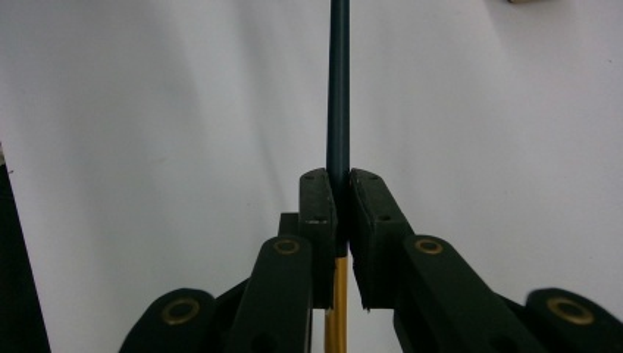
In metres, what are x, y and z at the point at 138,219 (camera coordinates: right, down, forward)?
(-0.090, 0.023, 0.166)

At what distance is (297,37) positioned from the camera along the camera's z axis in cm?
19.5

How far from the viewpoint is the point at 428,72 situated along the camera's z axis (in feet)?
0.67

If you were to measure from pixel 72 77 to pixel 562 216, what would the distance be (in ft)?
0.99

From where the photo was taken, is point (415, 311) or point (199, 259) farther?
point (199, 259)

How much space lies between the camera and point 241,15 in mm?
191

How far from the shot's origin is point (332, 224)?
0.232ft

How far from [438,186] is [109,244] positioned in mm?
186

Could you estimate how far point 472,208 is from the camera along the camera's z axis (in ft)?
0.64

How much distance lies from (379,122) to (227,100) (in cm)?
9.1

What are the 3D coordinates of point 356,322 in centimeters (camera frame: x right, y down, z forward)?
(2.5, 8.0, 17.5)

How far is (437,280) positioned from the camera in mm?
58

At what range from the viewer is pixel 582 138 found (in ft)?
0.70

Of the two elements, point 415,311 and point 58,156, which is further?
point 58,156

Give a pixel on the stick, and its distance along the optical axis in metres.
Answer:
(338,88), 0.087 metres

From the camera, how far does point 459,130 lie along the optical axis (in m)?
0.20

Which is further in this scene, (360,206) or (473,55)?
(473,55)

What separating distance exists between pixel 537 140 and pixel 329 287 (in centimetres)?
20.4
